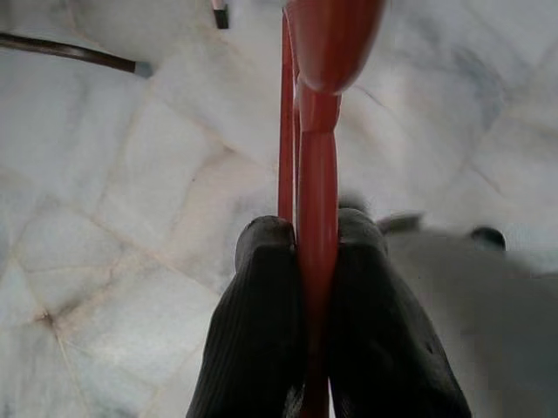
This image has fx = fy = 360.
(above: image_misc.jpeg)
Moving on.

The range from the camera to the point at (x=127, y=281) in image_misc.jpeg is 690 mm.
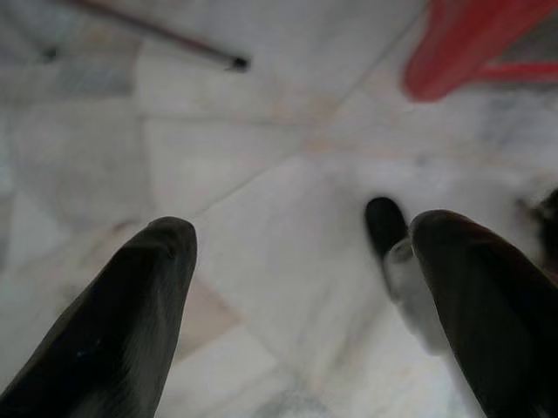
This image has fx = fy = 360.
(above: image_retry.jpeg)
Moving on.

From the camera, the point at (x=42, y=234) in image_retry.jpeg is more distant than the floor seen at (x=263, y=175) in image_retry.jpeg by 139 mm.
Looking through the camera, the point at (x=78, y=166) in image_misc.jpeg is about 684 mm away.
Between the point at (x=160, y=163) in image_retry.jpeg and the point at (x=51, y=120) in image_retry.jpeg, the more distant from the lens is the point at (x=51, y=120) in image_retry.jpeg.
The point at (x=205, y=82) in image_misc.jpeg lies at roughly 633 mm from the camera.
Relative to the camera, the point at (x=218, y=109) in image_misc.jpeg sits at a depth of 636 mm.
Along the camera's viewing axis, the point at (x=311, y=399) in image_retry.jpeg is 645 mm out.
